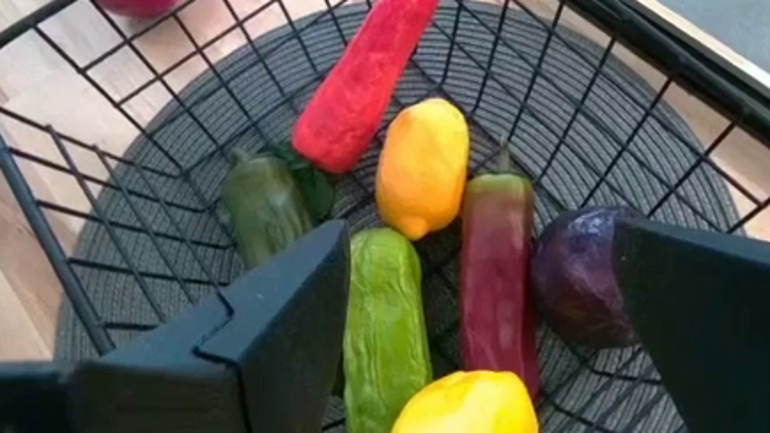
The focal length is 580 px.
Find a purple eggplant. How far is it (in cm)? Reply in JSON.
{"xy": [574, 274], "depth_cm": 24.9}
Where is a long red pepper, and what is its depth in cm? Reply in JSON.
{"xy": [377, 48], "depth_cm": 28.9}
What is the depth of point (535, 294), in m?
0.268
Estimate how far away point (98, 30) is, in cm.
39.2
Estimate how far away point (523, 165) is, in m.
0.334
